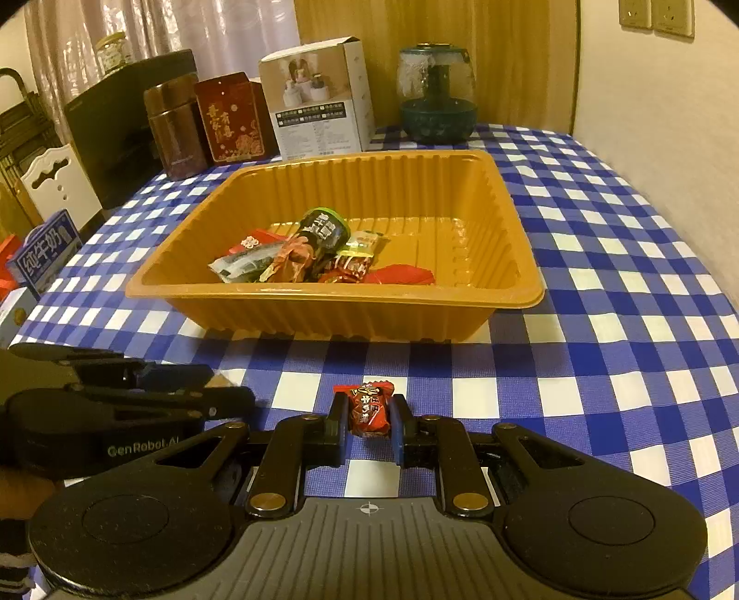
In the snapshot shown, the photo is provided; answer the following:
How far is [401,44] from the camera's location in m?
0.449

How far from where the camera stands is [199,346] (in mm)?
248

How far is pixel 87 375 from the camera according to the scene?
14.0 centimetres

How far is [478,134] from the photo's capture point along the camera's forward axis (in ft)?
1.685

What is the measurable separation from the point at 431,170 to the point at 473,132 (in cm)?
30.4

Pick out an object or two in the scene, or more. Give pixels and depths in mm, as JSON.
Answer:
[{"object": "red wrapped candy", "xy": [368, 408], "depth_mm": 136}]

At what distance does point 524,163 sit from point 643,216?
182mm

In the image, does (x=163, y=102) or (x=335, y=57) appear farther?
(x=163, y=102)

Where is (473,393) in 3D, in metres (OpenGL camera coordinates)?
(0.062, -0.043, -0.194)

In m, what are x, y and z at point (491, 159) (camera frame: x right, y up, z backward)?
(0.111, 0.145, -0.276)

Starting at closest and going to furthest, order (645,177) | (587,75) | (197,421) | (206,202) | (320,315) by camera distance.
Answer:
(197,421), (320,315), (206,202), (645,177), (587,75)

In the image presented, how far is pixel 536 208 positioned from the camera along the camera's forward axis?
33.2 cm

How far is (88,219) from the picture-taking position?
1.096 m

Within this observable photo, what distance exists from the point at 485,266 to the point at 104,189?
3.476 feet

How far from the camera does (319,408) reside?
200mm

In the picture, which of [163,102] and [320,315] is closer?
[320,315]

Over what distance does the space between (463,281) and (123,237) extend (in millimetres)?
471

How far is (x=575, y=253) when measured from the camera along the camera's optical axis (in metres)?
0.274
